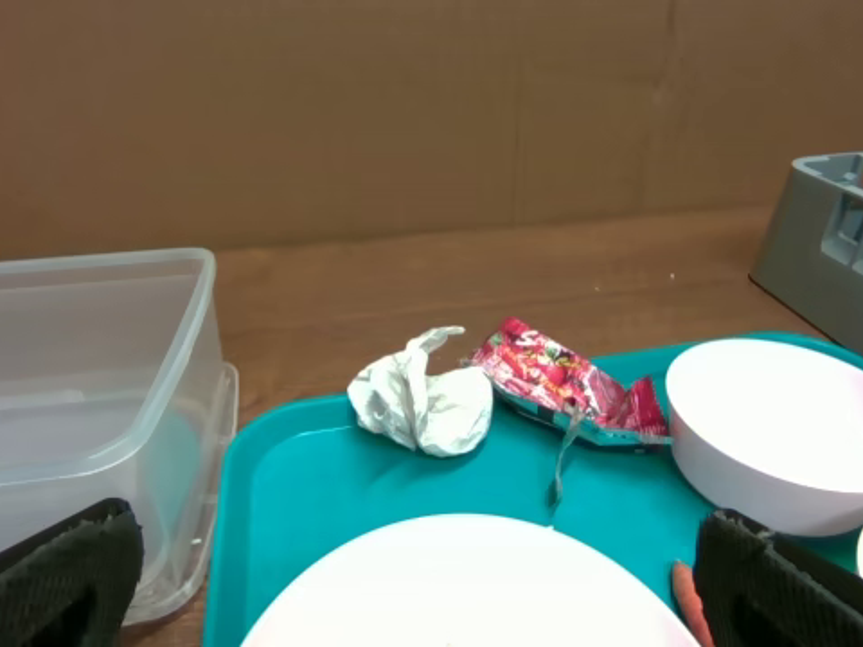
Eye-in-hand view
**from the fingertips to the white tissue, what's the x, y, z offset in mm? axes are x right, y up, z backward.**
(5, -14, -226)

